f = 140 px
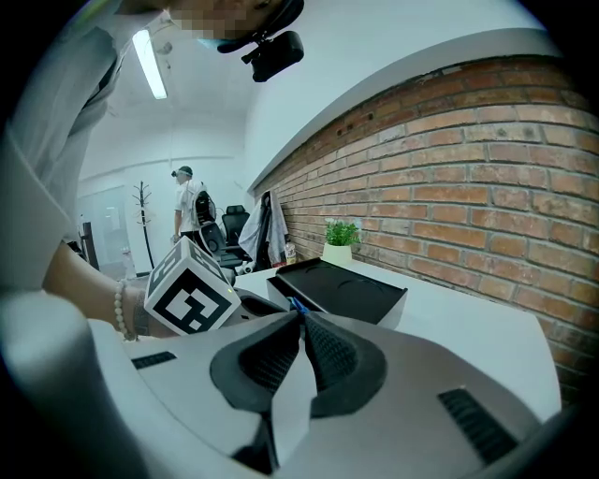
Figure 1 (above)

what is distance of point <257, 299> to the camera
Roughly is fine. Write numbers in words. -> Twenty-one centimetres.
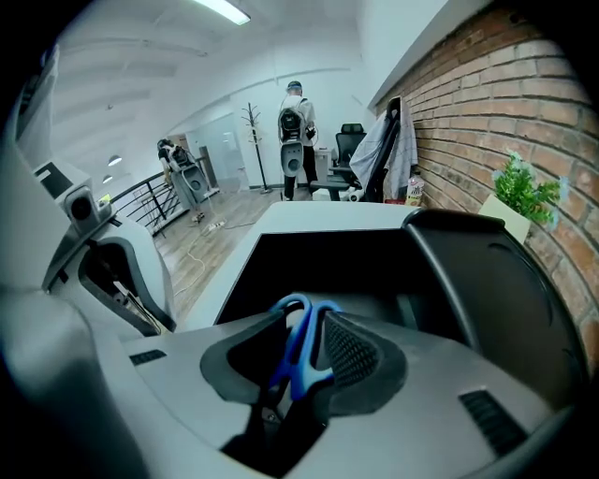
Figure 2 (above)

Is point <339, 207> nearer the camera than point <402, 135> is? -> Yes.
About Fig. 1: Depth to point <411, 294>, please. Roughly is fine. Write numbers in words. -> Thirty-two centimetres.
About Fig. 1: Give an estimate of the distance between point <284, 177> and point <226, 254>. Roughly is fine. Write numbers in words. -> Ninety-nine centimetres.
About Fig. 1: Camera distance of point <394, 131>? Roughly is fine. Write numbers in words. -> Thirty-nine centimetres.
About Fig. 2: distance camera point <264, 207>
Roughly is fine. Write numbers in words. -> Two hundred twenty-eight centimetres.
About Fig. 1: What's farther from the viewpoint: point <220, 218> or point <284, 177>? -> Point <220, 218>.
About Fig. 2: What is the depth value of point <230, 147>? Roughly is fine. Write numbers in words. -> Two hundred seventy-one centimetres.
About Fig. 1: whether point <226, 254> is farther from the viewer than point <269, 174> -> No.
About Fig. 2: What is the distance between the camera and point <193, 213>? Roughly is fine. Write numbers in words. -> Two hundred fifteen centimetres.
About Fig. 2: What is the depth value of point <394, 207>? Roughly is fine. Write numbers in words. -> Twenty-seven centimetres.
